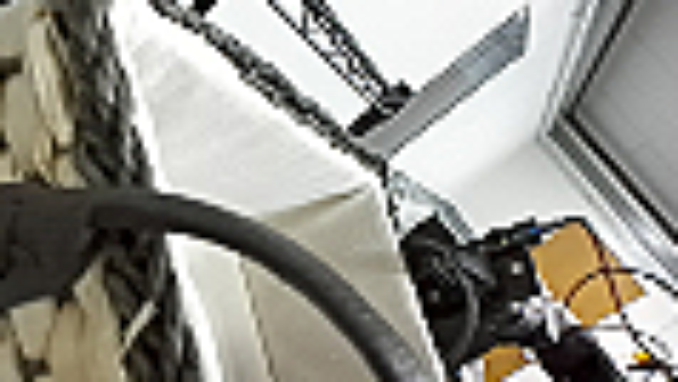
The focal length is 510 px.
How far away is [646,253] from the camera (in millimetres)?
3882

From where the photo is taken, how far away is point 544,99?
3158 mm

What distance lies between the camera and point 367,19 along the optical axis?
1.25m

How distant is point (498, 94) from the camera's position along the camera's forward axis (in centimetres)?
248.1

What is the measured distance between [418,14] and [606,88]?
2.57 meters

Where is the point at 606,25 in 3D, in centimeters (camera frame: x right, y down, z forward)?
(116.8, -71.9, 235.8)

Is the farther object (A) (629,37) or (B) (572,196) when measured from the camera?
(B) (572,196)

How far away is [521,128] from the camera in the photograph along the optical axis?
3.53m

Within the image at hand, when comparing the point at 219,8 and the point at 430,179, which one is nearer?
the point at 219,8

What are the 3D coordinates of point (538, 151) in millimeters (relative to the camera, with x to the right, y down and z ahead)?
(1575, -310, 4181)

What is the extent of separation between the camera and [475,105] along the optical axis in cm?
241.2

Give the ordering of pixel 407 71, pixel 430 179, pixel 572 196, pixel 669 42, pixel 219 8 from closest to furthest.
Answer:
1. pixel 219 8
2. pixel 407 71
3. pixel 669 42
4. pixel 430 179
5. pixel 572 196

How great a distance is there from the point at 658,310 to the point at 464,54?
2.92m

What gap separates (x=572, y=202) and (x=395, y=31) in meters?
3.19

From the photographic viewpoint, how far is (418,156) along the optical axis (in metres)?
2.63

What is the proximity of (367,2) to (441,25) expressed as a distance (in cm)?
37.9

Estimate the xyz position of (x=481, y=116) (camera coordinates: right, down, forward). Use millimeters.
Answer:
(716, -370, 2660)

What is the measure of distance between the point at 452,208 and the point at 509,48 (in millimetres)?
2202

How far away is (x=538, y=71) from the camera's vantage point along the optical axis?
253.9cm

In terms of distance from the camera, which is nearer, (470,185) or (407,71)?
(407,71)

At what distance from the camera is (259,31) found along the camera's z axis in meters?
1.07

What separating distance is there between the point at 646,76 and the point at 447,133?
1247mm

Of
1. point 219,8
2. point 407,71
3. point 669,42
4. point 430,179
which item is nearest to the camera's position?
point 219,8
